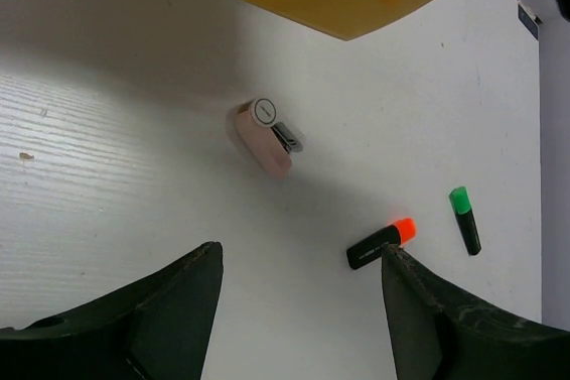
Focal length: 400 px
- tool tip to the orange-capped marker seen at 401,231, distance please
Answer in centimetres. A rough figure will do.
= 32
